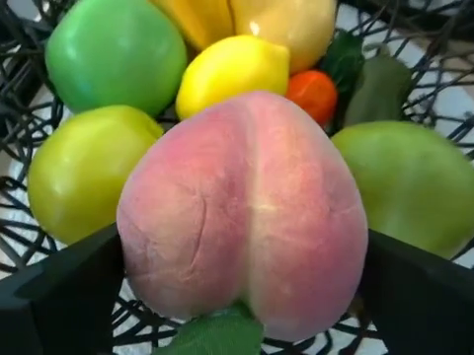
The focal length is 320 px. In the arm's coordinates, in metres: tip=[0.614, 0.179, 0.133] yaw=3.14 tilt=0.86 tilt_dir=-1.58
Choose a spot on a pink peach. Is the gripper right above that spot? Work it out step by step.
Pink peach: at (250, 212)
Spot straight below the gripper: (237, 236)
Error right in the picture ≈ 0.000 m
Error up in the picture ≈ -0.005 m (as if seen from straight overhead; perspective puts the point's pixel above the landing spot)
Picture right, in the arm's axes = (cos(yaw), sin(yaw)) = (cos(3.14), sin(3.14)) = (-1.000, 0.002)
Picture up, in the arm's axes = (-sin(yaw), cos(yaw)) = (-0.002, -1.000)
Move = error right · picture right + error up · picture up = 0.000 · (-1.000, 0.002) + (-0.005) · (-0.002, -1.000) = (0.000, 0.005) m
Goal = tip + move = (0.614, 0.179) + (0.000, 0.005) = (0.614, 0.184) m
Length of the move = √(0.000² + 0.005²) = 0.005 m
Lined up (within 0.02 m)? 0.005 < 0.02, so yes
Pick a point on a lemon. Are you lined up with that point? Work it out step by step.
Lemon: at (230, 71)
Spot straight below the gripper: (237, 236)
Error right in the picture ≈ 0.001 m
Error up in the picture ≈ 0.089 m
Picture right, in the arm's axes = (cos(yaw), sin(yaw)) = (cos(3.14), sin(3.14)) = (-1.000, 0.002)
Picture up, in the arm's axes = (-sin(yaw), cos(yaw)) = (-0.002, -1.000)
Move = error right · picture right + error up · picture up = 0.001 · (-1.000, 0.002) + 0.089 · (-0.002, -1.000) = (-0.001, -0.089) m
Goal = tip + move = (0.614, 0.179) + (-0.001, -0.089) = (0.613, 0.090) m
Length of the move = √((-0.001)² + (-0.089)²) = 0.089 m
Lined up (within 0.02 m)? 0.089 ≥ 0.02, so no
